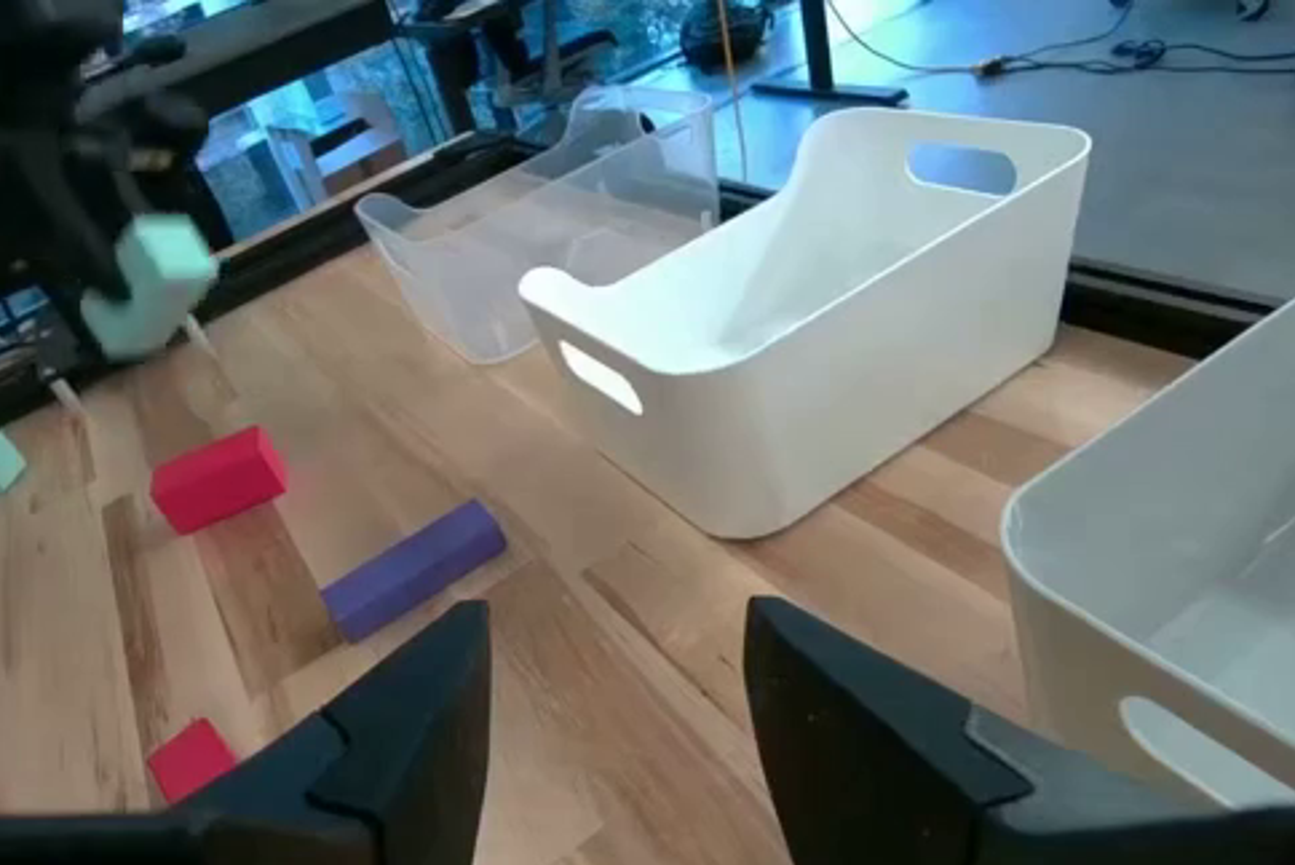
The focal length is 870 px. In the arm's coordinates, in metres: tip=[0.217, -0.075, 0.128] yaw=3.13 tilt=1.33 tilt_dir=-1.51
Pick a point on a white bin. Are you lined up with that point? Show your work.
White bin: at (763, 362)
Going straight down, the gripper lands: below the image
Gap right in the image ≈ 0.041 m
Gap up in the image ≈ 0.164 m
Image right, in the arm's axes = (cos(yaw), sin(yaw)) = (cos(3.13), sin(3.13)) = (-1.000, 0.012)
Image up, in the arm's axes = (-sin(yaw), cos(yaw)) = (-0.012, -1.000)
Move = gap right * image right + gap up * image up = 0.041 * (-1.000, 0.012) + 0.164 * (-0.012, -1.000) = (-0.043, -0.164) m
New position = tip + move = (0.217, -0.075) + (-0.043, -0.164) = (0.174, -0.239) m
Distance to move = sqrt((-0.043)^2 + (-0.164)^2) = 0.170 m
Lined up (within 0.02 m)? 0.170 >= 0.02, so no
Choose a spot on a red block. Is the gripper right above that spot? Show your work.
Red block: at (223, 478)
Going straight down, the gripper lands: below the image
Gap right in the image ≈ -0.218 m
Gap up in the image ≈ 0.282 m
Image right, in the arm's axes = (cos(yaw), sin(yaw)) = (cos(3.13), sin(3.13)) = (-1.000, 0.012)
Image up, in the arm's axes = (-sin(yaw), cos(yaw)) = (-0.012, -1.000)
Move = gap right * image right + gap up * image up = -0.218 * (-1.000, 0.012) + 0.282 * (-0.012, -1.000) = (0.215, -0.285) m
New position = tip + move = (0.217, -0.075) + (0.215, -0.285) = (0.432, -0.360) m
Distance to move = sqrt(0.215^2 + (-0.285)^2) = 0.357 m
Lined up (within 0.02 m)? 0.357 >= 0.02, so no
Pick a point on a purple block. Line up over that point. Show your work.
Purple block: at (418, 566)
Going straight down, the gripper lands: below the image
Gap right in the image ≈ -0.104 m
Gap up in the image ≈ 0.190 m
Image right, in the arm's axes = (cos(yaw), sin(yaw)) = (cos(3.13), sin(3.13)) = (-1.000, 0.012)
Image up, in the arm's axes = (-sin(yaw), cos(yaw)) = (-0.012, -1.000)
Move = gap right * image right + gap up * image up = -0.104 * (-1.000, 0.012) + 0.190 * (-0.012, -1.000) = (0.102, -0.191) m
New position = tip + move = (0.217, -0.075) + (0.102, -0.191) = (0.319, -0.266) m
Distance to move = sqrt(0.102^2 + (-0.191)^2) = 0.217 m
Lined up already (within 0.02 m)? 0.217 >= 0.02, so no
